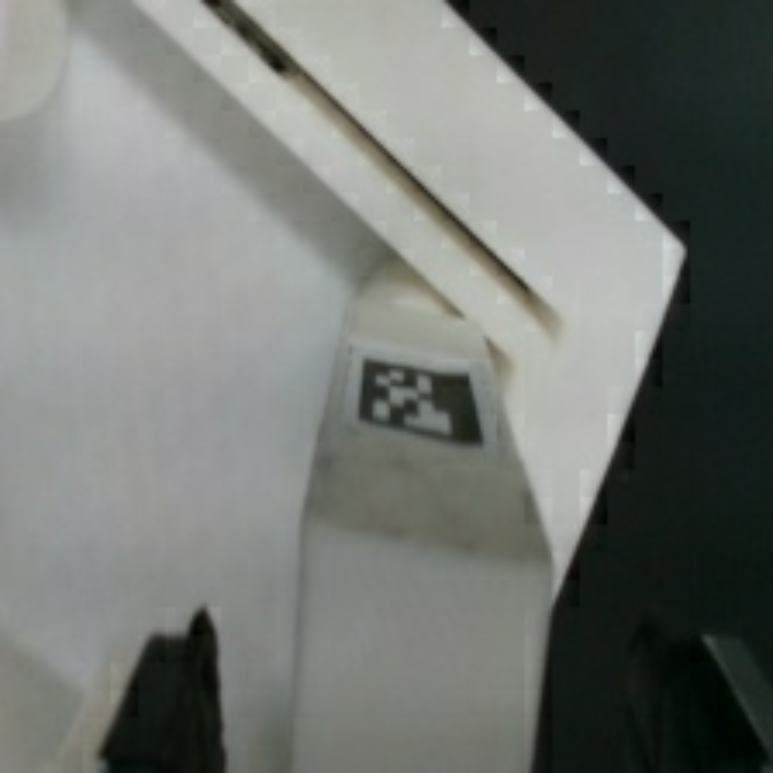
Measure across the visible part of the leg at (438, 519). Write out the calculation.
True span: about 2.9 cm
Opposite edges: (305, 513), (535, 525)
Span in the image = sqrt((535 - 305)^2 + (525 - 513)^2) = 230 px
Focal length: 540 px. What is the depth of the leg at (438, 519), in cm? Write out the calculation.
Depth = focal length * true span / span in the image = 540 * 2.9 / 230 = 6.8 cm
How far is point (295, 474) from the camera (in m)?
0.158
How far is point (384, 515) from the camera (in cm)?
6.6
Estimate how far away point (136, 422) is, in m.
0.156
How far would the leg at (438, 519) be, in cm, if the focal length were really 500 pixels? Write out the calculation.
Depth = focal length * true span / span in the image = 500 * 2.9 / 230 = 6.3 cm
